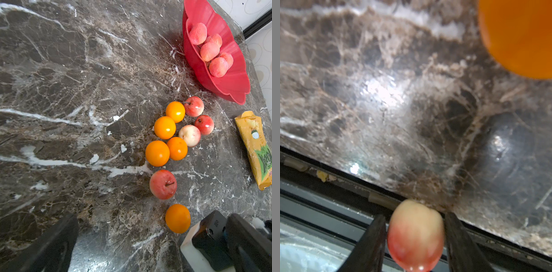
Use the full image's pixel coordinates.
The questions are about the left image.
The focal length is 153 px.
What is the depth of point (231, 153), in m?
0.363
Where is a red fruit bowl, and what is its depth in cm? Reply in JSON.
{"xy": [232, 87], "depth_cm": 40.4}
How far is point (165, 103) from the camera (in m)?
0.269
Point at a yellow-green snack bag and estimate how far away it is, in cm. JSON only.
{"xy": [258, 150], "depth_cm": 40.6}
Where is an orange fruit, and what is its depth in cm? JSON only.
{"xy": [178, 219], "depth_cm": 19.1}
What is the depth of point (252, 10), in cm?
65.0
